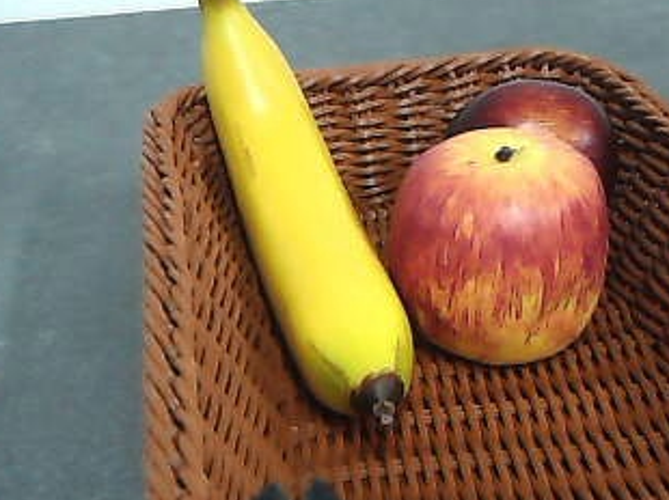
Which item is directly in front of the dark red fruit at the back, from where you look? the red and yellow apple
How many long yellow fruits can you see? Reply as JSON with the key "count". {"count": 1}
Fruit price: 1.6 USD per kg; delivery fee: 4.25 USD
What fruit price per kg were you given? 1.6 USD per kg
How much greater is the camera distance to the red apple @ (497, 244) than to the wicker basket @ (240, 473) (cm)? 4.6cm
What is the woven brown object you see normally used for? holding or carrying things
